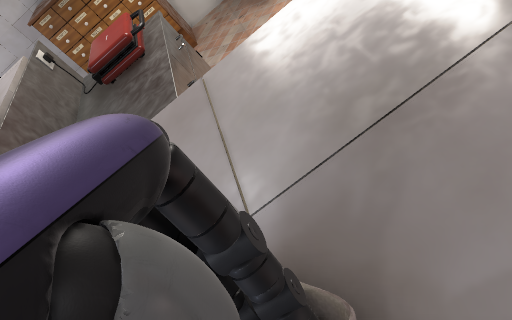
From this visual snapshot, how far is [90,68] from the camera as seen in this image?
1822 millimetres

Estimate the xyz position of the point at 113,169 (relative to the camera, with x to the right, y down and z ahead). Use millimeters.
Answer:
(-49, 3, 155)

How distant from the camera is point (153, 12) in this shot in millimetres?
3523

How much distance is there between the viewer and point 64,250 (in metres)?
0.119

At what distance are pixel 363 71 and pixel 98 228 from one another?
0.373 metres

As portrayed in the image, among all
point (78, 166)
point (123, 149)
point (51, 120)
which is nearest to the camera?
point (78, 166)

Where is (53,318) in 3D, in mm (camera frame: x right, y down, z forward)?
(-50, 39, 112)

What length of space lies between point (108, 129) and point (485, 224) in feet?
0.780

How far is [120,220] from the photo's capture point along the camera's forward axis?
6.06 inches

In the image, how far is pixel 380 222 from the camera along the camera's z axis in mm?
337

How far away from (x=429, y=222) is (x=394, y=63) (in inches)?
7.19

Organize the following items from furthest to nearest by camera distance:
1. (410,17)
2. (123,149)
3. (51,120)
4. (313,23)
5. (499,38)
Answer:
(51,120) > (313,23) > (410,17) > (499,38) > (123,149)

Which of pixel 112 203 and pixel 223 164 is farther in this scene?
pixel 223 164

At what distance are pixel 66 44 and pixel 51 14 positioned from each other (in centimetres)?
24.0

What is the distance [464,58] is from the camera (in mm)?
386

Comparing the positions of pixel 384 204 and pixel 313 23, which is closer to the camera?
pixel 384 204

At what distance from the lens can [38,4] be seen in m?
3.715

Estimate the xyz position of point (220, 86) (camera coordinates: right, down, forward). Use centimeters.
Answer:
(-4.9, -10.2, 63.0)

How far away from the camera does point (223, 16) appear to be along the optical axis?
3811mm

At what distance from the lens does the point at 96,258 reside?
122 mm

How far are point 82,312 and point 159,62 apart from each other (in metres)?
1.666

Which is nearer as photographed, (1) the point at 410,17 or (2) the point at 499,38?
(2) the point at 499,38

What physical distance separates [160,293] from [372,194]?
259mm
